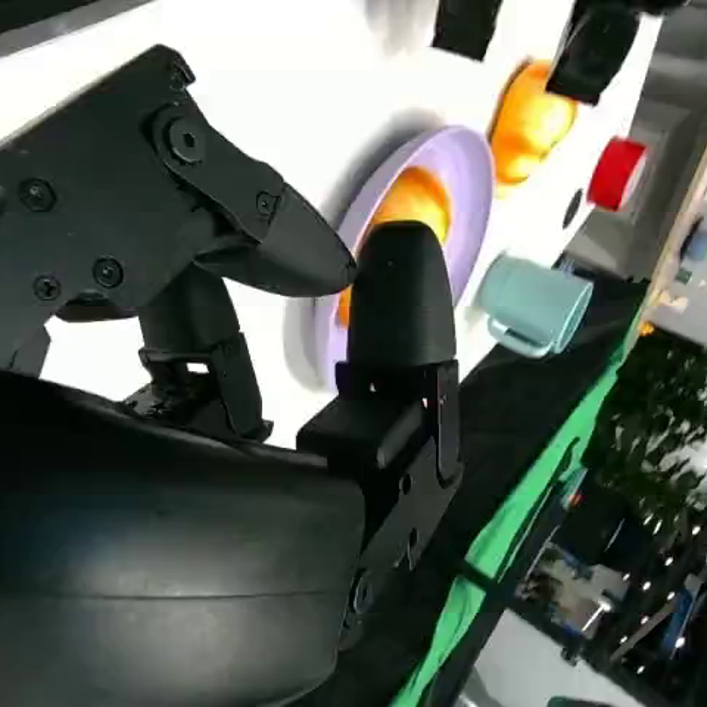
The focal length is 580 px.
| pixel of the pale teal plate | not in the image |
| pixel of the mug | (535,301) |
| pixel of the plate | (470,164) |
